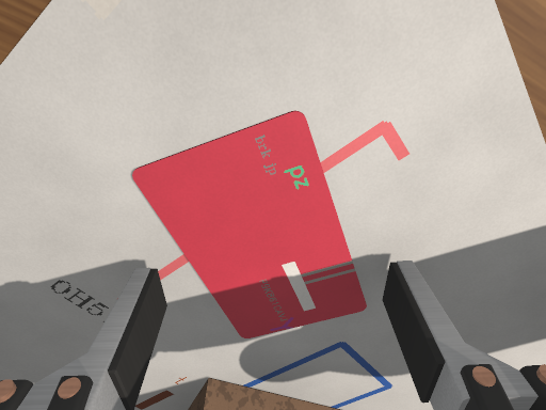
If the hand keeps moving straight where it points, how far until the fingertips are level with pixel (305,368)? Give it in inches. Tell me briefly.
Approximately 0.3 inches.
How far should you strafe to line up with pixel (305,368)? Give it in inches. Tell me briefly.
0.6 inches to the right or so.
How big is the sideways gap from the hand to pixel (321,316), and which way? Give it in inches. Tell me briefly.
Maybe 0.8 inches to the right.
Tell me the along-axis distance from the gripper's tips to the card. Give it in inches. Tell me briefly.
0.2 inches ahead.
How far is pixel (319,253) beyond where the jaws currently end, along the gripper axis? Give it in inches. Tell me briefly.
Estimated 0.2 inches.
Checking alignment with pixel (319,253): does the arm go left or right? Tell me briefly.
That's right.
